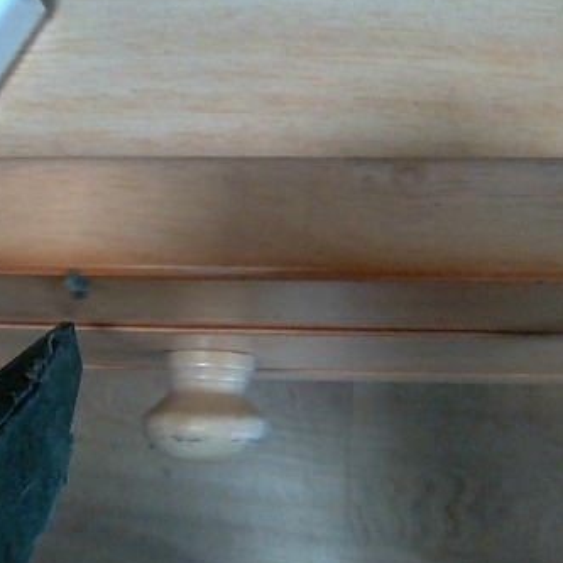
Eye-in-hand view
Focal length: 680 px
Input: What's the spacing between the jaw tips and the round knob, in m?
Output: 0.028 m
